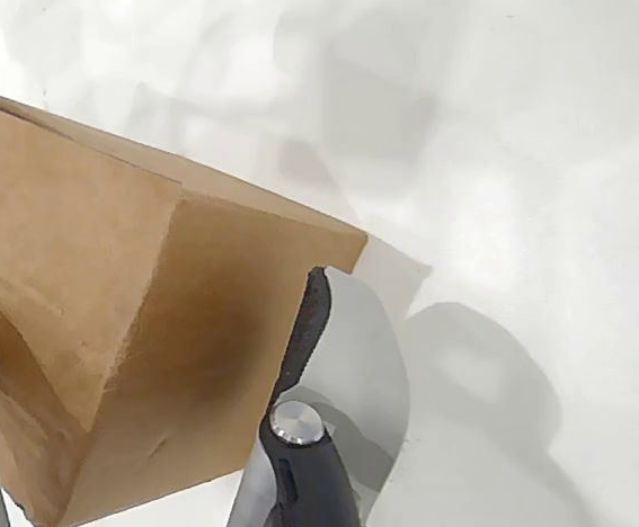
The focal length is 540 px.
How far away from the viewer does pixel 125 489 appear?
0.11m

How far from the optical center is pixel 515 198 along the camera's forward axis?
143 millimetres

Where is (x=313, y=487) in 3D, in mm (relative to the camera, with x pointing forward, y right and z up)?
(74, -1, -30)

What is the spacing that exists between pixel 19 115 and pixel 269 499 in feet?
0.29

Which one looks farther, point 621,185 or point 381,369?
point 621,185

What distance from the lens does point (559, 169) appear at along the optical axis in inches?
5.47

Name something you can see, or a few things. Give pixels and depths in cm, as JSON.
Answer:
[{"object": "carton", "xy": [100, 260], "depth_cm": 9.0}]

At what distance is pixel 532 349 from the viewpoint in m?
0.14

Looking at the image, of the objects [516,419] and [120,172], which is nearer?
[120,172]

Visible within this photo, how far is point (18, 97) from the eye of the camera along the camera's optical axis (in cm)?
24.5

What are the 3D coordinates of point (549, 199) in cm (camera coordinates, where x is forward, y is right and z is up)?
(14.0, 4.9, 1.3)

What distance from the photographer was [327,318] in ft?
0.30

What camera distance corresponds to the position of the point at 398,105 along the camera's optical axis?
0.16 meters

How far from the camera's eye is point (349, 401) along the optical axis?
84 millimetres

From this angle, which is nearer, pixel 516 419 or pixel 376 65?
pixel 516 419

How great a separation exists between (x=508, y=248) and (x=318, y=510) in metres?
0.09

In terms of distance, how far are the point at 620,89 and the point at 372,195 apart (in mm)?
57

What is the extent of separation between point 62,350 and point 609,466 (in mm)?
116
